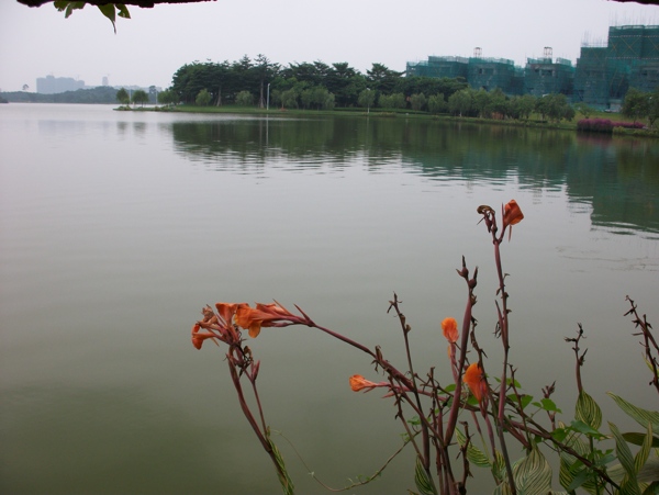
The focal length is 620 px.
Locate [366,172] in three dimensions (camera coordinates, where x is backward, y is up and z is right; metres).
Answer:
(-9.51, 1.14, 0.56)

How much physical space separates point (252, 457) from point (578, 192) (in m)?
7.33

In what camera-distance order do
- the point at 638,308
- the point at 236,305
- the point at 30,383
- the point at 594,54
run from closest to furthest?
1. the point at 236,305
2. the point at 30,383
3. the point at 638,308
4. the point at 594,54

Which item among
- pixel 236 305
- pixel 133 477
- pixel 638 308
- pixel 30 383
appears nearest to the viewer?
pixel 236 305

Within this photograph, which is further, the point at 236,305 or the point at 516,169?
the point at 516,169

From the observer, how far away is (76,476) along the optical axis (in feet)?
6.08

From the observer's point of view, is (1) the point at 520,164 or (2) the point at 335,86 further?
(2) the point at 335,86

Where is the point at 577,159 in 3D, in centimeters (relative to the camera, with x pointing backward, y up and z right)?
(-1340, 190, 535)

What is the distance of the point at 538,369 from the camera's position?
2646 millimetres

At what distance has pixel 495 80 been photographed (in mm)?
64188

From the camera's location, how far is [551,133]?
28.4 m

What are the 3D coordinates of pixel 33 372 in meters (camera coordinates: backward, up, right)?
(-2.52, -0.51, -1.20)

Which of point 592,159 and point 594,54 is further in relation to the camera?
point 594,54

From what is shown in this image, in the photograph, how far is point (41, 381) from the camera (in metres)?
2.44

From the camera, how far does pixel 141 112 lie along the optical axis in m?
44.8

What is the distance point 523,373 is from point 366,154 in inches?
416

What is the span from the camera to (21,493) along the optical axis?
1.79 metres

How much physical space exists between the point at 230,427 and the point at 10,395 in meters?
0.87

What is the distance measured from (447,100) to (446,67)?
710 inches

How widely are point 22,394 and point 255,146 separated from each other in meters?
11.8

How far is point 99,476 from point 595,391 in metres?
1.88

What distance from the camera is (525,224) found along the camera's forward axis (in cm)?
599

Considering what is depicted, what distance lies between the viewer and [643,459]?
95 centimetres
